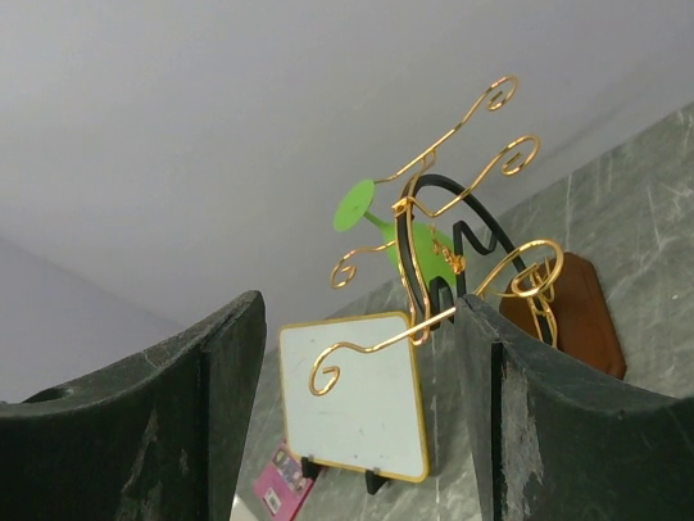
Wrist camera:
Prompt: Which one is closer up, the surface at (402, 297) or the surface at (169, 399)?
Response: the surface at (169, 399)

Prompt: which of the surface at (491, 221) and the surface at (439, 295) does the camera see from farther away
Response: the surface at (491, 221)

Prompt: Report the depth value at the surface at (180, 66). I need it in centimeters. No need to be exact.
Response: approx. 67 centimetres

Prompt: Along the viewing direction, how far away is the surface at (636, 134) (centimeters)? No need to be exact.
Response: approx. 68 centimetres

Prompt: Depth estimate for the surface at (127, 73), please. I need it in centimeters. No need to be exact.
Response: approx. 68 centimetres

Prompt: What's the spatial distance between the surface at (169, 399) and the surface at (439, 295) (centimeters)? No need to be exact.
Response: approx. 36 centimetres

